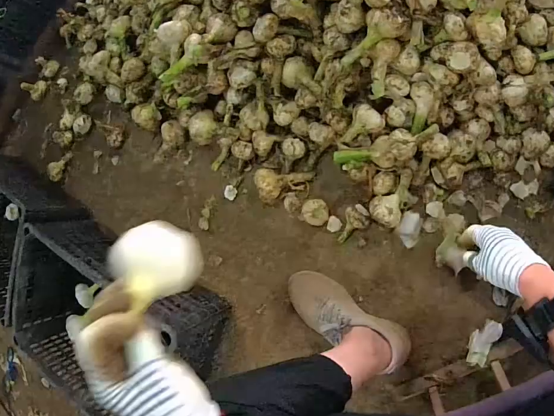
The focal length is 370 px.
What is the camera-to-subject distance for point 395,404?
611mm

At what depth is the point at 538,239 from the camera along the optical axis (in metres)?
0.575

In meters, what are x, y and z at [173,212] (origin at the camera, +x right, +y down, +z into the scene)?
(-0.231, 0.006, 0.795)

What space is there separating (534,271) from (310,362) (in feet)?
1.064

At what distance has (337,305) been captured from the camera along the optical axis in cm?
61.0

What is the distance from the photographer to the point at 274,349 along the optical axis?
695mm

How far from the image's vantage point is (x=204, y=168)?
0.774 metres

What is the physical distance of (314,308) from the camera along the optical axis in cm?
63.2

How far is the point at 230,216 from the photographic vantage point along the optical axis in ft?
2.435

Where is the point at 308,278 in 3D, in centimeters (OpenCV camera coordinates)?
(5.6, 12.7, 65.5)

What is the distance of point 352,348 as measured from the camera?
0.538 m

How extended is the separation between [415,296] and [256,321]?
317 mm

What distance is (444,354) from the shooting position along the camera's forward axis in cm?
59.4

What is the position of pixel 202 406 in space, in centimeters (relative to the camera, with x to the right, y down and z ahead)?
(-6.8, 15.5, 26.2)

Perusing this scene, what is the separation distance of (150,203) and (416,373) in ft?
2.228
